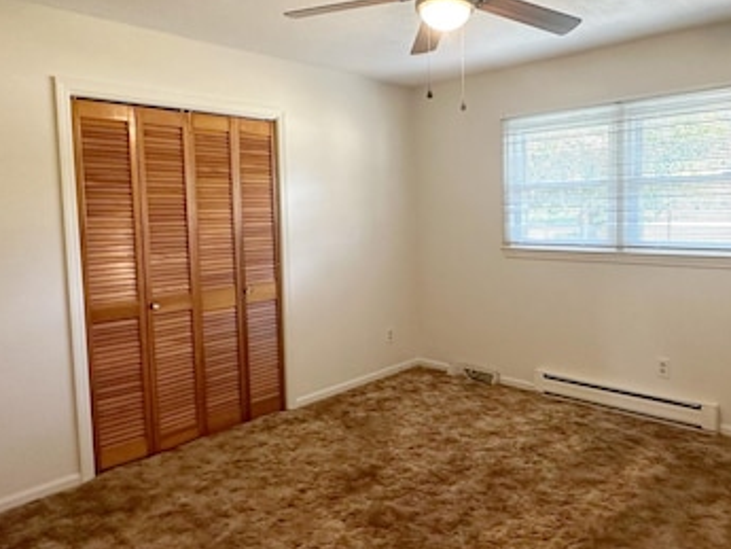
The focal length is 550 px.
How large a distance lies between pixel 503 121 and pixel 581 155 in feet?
2.33

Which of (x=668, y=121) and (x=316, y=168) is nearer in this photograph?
(x=668, y=121)

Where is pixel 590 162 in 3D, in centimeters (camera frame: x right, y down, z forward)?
(161, -80, 372)

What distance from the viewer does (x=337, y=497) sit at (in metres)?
2.89

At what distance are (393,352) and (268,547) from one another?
2506 mm

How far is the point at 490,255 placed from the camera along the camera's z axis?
439cm

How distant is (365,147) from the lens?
14.8ft

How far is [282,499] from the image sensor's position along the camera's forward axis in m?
2.92

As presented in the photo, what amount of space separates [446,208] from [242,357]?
2.03 meters

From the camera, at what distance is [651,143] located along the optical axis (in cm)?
337

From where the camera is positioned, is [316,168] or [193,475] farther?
[316,168]

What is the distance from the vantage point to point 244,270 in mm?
3897

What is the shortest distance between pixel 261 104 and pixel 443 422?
8.12 ft

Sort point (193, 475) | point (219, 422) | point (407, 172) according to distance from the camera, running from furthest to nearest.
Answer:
1. point (407, 172)
2. point (219, 422)
3. point (193, 475)

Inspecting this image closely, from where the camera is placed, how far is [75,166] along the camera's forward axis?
313cm

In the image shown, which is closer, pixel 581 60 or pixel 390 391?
pixel 581 60

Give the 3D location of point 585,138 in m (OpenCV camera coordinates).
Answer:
(1.58, -0.97, 3.72)

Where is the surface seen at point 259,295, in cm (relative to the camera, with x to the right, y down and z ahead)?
(-70, 13, 399)

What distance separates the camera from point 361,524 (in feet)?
8.64

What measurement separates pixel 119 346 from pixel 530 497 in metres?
2.41

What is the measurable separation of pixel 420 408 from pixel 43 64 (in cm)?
306

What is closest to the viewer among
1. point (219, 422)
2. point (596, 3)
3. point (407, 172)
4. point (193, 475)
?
point (596, 3)

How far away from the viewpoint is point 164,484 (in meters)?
3.17
